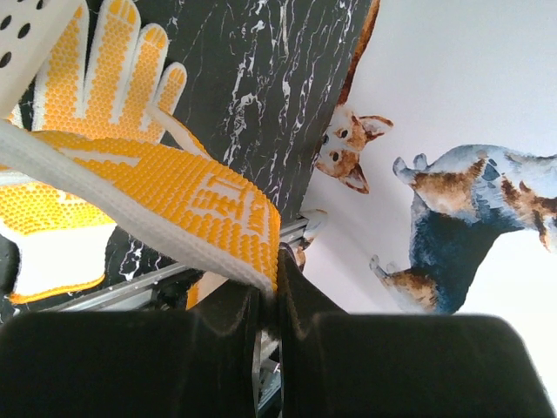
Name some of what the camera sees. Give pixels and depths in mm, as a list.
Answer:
- gloves [183,196]: 124 mm

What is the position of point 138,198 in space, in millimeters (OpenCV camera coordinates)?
(-43, -4, 111)

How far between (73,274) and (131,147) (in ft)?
0.65

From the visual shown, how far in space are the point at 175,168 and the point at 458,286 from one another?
1.974ft

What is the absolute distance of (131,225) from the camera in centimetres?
10.7

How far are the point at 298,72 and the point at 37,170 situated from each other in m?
0.41

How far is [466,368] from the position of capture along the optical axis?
3.0 centimetres

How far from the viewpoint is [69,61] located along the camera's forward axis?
0.22 m

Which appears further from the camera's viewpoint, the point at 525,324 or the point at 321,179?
the point at 321,179

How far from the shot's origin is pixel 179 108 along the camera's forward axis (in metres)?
0.32

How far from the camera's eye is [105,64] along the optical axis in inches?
9.54

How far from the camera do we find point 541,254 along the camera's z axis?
525mm

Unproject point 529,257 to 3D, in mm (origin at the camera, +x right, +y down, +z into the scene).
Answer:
(408, 72, 534)

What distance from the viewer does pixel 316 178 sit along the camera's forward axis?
0.72m

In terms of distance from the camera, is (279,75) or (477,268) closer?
(279,75)

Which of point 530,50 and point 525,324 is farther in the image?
point 525,324

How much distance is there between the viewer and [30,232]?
9.70 inches

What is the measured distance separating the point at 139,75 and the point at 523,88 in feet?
1.82
